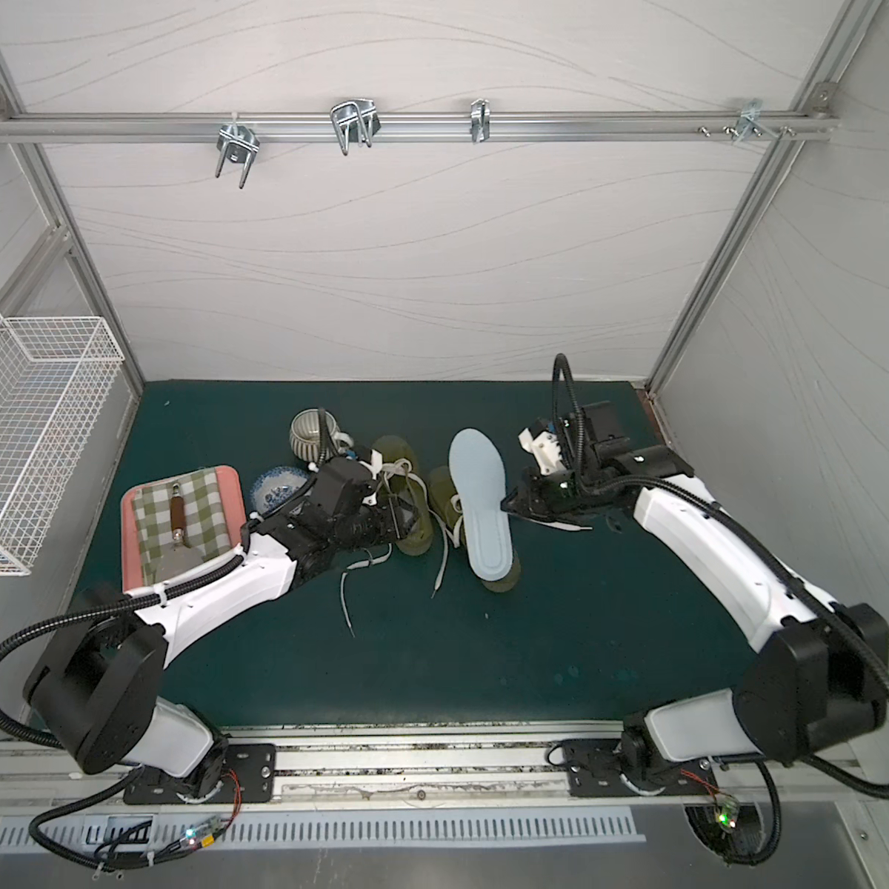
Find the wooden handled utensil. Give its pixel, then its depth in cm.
(177, 501), 102.0 cm
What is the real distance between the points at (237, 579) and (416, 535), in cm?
44.1
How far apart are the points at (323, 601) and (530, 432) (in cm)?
43.9
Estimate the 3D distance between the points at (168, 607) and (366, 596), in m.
0.485
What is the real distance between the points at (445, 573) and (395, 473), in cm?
19.9
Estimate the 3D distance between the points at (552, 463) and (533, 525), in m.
0.283
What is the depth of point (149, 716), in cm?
45.8
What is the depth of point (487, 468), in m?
0.865
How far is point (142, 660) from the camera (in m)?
0.423
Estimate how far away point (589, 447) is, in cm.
65.7
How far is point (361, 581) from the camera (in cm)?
93.8
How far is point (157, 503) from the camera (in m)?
1.024
